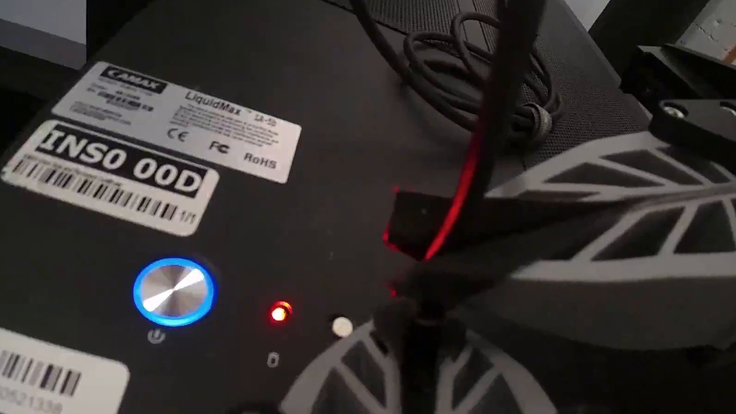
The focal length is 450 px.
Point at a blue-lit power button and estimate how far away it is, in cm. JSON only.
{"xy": [174, 290], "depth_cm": 9.8}
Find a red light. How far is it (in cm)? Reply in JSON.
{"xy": [279, 312], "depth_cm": 10.7}
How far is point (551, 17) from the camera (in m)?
0.44
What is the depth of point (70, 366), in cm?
7.8
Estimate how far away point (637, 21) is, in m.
1.47
